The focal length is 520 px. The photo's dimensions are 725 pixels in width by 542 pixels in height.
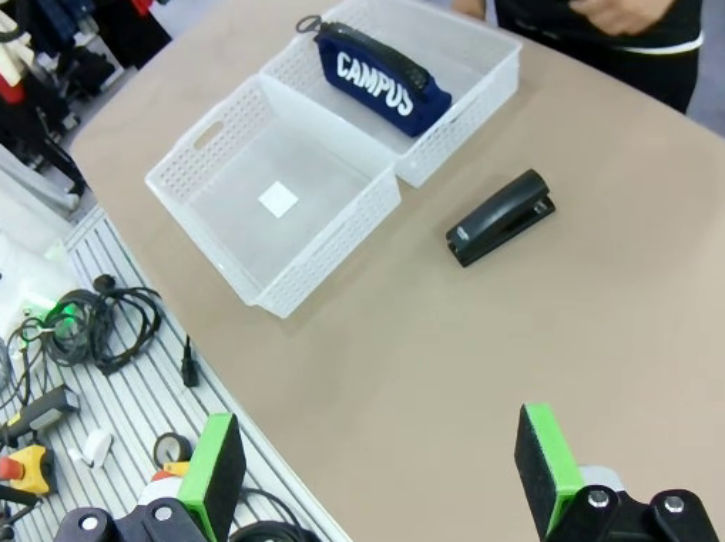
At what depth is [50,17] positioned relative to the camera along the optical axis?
4.844 feet

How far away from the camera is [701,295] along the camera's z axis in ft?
1.413

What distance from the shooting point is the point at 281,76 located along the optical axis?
2.269 feet

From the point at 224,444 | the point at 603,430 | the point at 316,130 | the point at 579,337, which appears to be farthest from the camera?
the point at 316,130

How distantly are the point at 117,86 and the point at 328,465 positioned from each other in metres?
2.968

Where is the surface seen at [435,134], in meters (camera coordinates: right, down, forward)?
(0.077, -0.146, 0.537)

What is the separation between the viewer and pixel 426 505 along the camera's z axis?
435mm

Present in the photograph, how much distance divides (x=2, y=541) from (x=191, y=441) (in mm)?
499

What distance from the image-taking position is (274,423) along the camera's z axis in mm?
520

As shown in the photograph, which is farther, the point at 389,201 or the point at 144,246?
the point at 144,246

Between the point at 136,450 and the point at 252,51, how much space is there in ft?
2.250

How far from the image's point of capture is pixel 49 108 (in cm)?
253.5

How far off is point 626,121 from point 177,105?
70.5 cm

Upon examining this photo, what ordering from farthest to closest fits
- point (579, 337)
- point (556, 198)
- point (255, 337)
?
point (255, 337)
point (556, 198)
point (579, 337)

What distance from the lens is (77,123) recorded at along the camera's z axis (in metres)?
2.695

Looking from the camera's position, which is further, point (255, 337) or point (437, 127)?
point (255, 337)

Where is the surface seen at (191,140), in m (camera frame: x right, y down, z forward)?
(-0.232, -0.178, 0.662)

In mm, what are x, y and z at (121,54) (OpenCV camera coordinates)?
(-1048, -939, 1948)

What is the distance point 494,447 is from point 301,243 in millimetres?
318

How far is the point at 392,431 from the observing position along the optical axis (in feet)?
1.566

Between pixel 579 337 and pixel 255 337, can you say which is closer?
pixel 579 337

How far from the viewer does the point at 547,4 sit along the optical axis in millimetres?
651

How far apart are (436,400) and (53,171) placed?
8.871 feet
